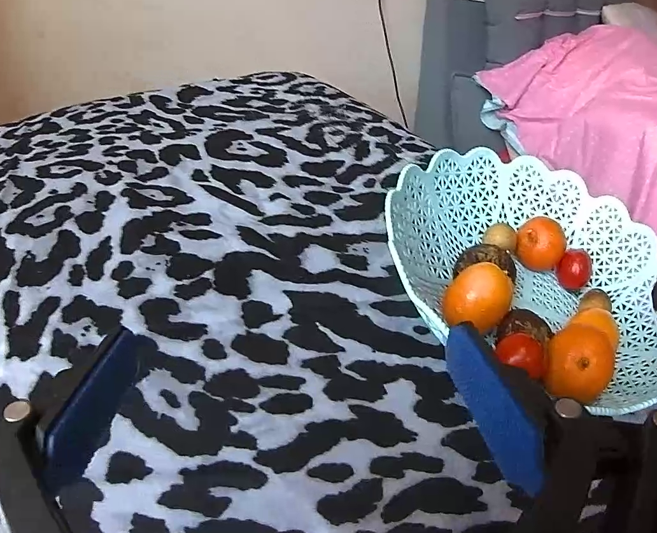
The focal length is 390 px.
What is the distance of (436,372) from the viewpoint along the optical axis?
0.649ft

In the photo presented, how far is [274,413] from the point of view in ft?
0.571

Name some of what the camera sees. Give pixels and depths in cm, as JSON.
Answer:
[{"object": "leopard-print cloth", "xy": [169, 242], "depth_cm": 24.6}]

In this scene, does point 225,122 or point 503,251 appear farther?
point 225,122

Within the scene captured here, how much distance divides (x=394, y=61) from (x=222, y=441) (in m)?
1.336

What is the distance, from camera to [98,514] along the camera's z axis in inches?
4.81

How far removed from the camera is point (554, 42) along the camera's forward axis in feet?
3.376

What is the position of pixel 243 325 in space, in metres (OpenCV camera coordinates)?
(-0.045, 0.033, 0.208)

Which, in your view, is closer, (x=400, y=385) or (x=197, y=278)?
(x=400, y=385)

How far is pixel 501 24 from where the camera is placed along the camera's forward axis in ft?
3.399

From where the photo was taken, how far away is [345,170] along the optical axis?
334mm

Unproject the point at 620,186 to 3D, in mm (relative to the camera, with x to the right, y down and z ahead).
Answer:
(712, -163, 740)

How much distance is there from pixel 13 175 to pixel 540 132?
1.196 m

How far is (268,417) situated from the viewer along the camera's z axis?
6.79 inches

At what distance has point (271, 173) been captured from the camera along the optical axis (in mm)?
316

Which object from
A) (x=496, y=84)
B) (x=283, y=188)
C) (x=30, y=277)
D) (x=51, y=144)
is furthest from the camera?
(x=496, y=84)

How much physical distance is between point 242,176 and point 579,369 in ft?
0.902

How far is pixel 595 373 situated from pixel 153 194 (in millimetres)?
312
